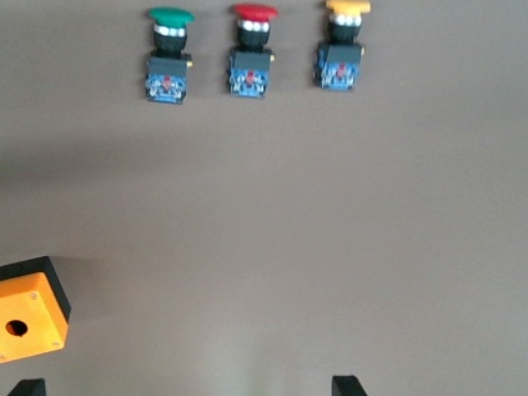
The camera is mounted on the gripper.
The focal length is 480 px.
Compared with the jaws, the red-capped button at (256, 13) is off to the right.
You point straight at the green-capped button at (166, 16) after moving 32 millimeters left and 191 millimeters up.
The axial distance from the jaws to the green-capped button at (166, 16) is 260 millimeters.
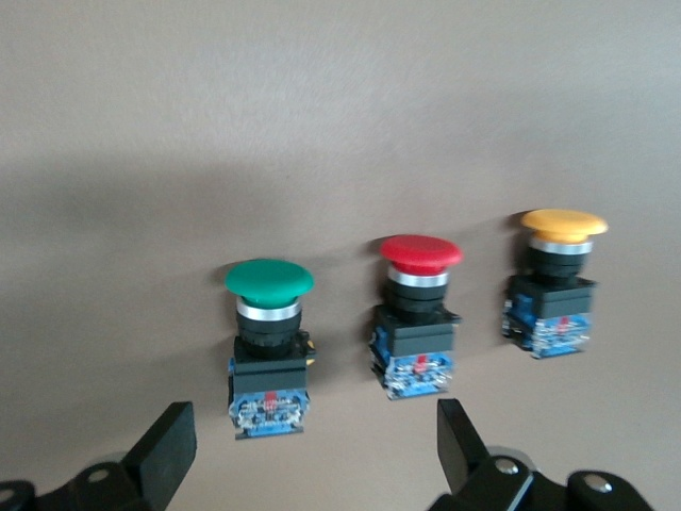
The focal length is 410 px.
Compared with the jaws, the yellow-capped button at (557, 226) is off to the right.
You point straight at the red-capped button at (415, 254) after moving 44 millimeters right and 58 millimeters up.
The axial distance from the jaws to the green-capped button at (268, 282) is 17 millimeters.
